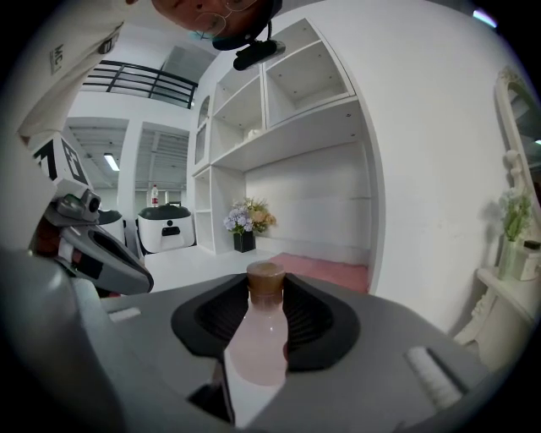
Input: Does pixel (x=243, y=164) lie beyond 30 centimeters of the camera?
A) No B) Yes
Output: B
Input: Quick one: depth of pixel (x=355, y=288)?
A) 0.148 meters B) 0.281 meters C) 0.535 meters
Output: B
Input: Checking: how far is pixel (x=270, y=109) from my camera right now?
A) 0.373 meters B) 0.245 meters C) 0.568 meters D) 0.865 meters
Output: A
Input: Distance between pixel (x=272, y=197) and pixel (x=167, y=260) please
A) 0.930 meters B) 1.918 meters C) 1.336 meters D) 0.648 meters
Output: D
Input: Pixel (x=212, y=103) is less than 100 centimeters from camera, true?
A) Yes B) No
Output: A
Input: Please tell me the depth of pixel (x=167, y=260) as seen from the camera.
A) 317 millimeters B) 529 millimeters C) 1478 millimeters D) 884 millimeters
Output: B
